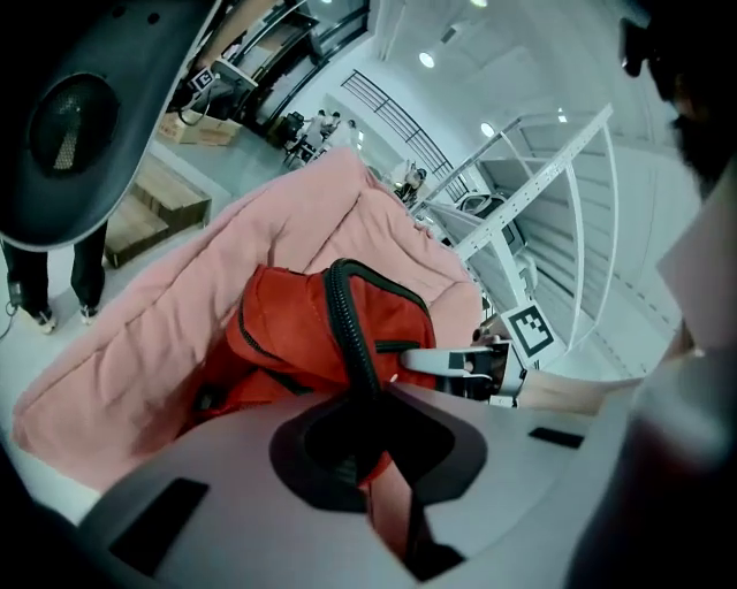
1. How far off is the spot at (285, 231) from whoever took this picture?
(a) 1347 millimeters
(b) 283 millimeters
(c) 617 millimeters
b
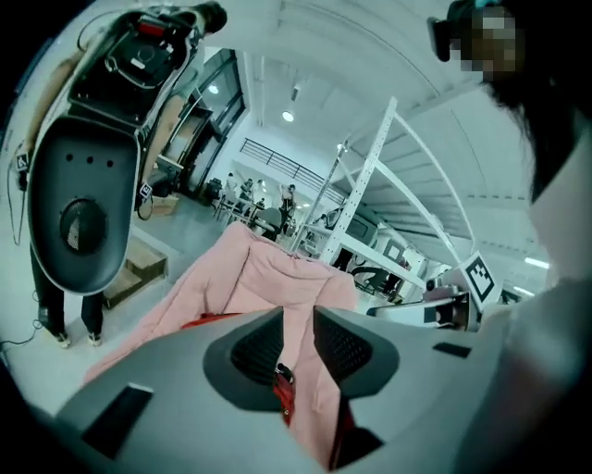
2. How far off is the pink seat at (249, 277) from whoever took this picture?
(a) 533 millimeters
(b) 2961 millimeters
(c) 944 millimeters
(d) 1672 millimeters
a
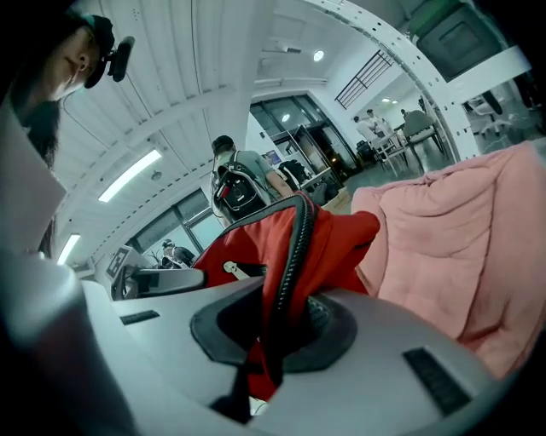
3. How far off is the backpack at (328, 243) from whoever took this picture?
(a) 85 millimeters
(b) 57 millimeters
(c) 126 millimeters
a
